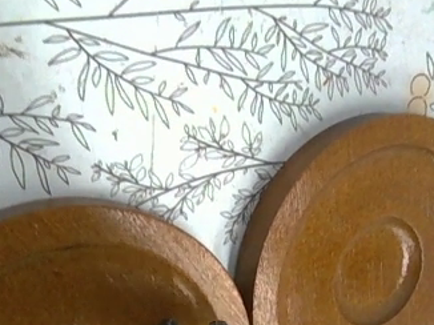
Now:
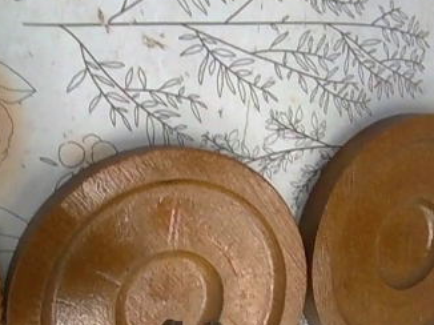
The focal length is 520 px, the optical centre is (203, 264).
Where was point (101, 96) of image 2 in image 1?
out of view
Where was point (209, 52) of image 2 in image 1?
[90, 57]
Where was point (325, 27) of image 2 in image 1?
[251, 12]
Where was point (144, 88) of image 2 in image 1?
[1, 112]
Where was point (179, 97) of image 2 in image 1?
[53, 120]
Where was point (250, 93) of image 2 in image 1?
[155, 106]
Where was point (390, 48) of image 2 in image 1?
[341, 33]
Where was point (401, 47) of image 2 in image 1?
[355, 31]
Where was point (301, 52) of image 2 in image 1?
[220, 47]
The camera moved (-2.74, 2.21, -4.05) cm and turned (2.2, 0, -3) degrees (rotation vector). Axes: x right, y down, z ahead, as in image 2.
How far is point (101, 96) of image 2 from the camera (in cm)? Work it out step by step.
In image 1: out of view, so can't triangulate
Estimated depth ≈ 15.9 cm
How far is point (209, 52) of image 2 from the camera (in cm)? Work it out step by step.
In image 1: (90, 57)
Lens distortion: small
Corrected for the turn = (90, 57) rotated by (-2.2, 0, 3) degrees = (102, 74)
Parallax in x = 102 - 209 = -107 px
Pixels from centre = 102 - 203 = -101 px
Depth = (focal length * move right - pixels from centre * move ahead) / parallax = (520 * (-2.74) - (-101) * (-4.05)) / (-107) = (-1424.8 - 409.05) / (-107) = -1833.85 / (-107) = 17.1 cm
